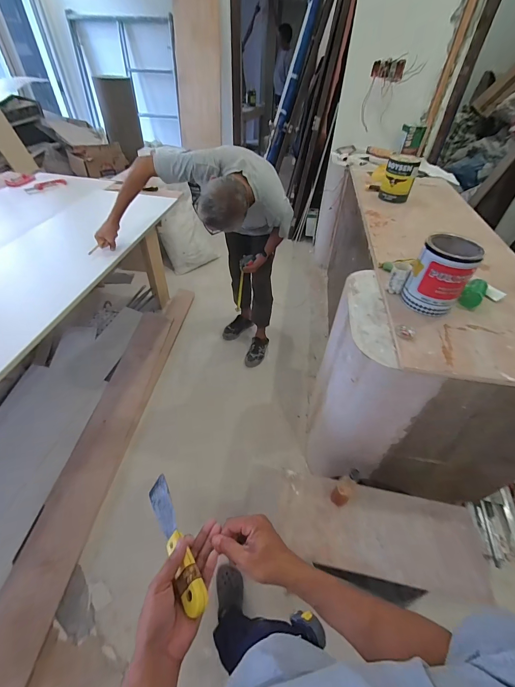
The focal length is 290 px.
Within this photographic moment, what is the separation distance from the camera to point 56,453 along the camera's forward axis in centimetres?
154.5

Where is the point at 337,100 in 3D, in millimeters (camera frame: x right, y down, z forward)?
(594, -1794, 2181)

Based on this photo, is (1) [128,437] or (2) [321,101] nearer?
(1) [128,437]

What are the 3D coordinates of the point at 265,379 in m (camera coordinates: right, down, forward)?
(0.055, 0.231, 1.863)

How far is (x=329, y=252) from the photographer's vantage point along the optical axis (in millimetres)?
2576

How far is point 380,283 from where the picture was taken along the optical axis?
1.09 metres

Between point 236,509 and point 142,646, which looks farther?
point 236,509

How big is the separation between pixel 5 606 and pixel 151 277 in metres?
1.77

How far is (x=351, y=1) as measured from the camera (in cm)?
183.8

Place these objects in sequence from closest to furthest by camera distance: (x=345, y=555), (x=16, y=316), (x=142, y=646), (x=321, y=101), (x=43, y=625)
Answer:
(x=142, y=646) < (x=345, y=555) < (x=43, y=625) < (x=16, y=316) < (x=321, y=101)

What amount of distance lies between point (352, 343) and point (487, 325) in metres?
0.42

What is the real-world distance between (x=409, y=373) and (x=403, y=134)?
209.7 cm

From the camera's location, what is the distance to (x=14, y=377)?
1564 mm

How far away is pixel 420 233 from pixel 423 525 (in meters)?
1.18

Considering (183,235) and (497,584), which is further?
(183,235)

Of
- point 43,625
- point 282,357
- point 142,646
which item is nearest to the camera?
point 142,646

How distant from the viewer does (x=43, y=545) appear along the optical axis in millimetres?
1137

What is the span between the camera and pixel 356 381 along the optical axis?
92.2cm

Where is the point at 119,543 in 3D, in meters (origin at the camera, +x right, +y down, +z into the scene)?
(-0.569, 0.827, 1.200)

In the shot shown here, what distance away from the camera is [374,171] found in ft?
6.27

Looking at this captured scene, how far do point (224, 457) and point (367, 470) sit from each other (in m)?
0.69

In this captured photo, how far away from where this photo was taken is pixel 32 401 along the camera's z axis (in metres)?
1.56

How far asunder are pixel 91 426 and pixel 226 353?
3.298ft
